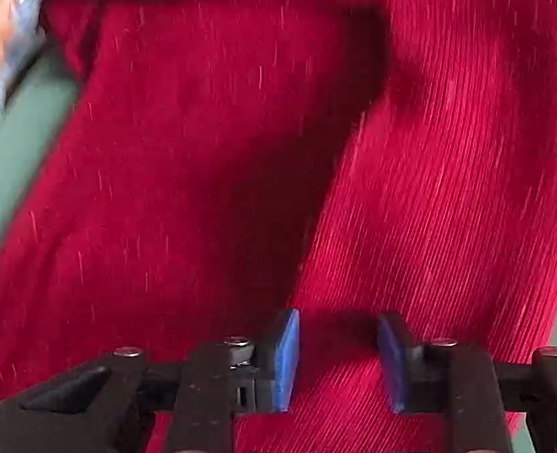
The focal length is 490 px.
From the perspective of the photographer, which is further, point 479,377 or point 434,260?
point 434,260

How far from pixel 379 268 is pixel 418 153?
46mm

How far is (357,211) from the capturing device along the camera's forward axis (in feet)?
0.575

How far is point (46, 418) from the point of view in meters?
0.066

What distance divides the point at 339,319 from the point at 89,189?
20.1cm

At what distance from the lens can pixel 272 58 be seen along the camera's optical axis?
273 millimetres

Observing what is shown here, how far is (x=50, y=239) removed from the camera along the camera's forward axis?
0.290 m

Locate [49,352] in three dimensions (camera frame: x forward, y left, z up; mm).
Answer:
(253, 131, -71)

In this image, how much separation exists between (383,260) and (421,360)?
70 millimetres

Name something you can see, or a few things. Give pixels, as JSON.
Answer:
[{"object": "sweater", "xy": [337, 96]}]

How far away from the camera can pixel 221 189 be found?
0.256 meters

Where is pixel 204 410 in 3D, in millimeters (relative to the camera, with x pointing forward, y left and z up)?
(73, 12, -29)

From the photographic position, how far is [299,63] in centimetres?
26.4

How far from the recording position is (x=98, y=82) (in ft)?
1.110

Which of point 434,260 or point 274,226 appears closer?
point 434,260

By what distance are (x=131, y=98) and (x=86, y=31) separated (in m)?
0.114

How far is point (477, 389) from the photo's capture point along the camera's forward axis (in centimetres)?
7.6

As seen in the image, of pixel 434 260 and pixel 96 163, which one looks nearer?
pixel 434 260
